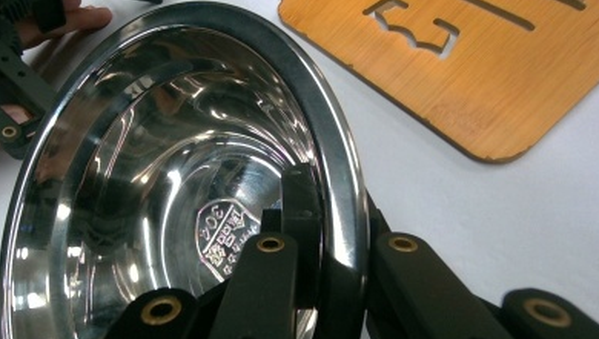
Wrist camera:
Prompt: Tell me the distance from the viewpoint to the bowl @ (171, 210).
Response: The camera is 6.1 inches from the bowl @ (171, 210).

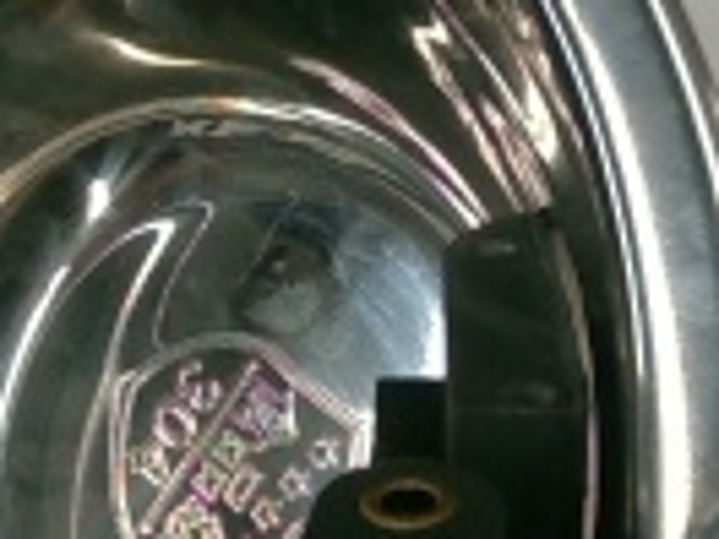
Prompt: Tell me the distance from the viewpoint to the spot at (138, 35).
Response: The camera is 5.9 inches from the spot at (138, 35).

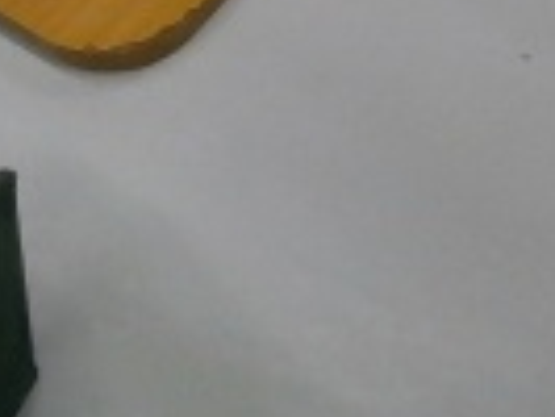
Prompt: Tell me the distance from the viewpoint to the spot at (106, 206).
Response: The camera is 4.4 inches from the spot at (106, 206).

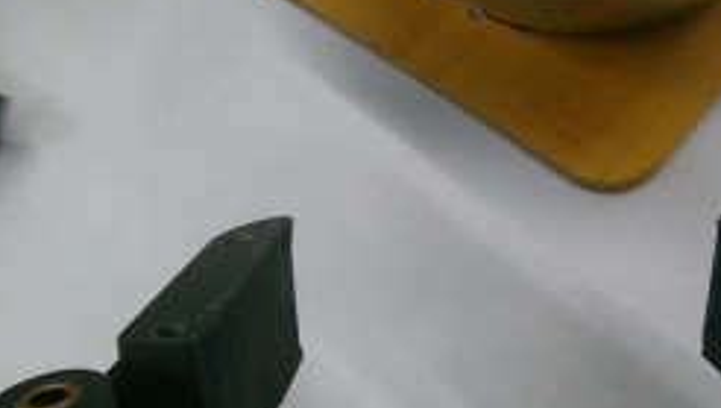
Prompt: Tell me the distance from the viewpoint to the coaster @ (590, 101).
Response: The camera is 5.8 inches from the coaster @ (590, 101).

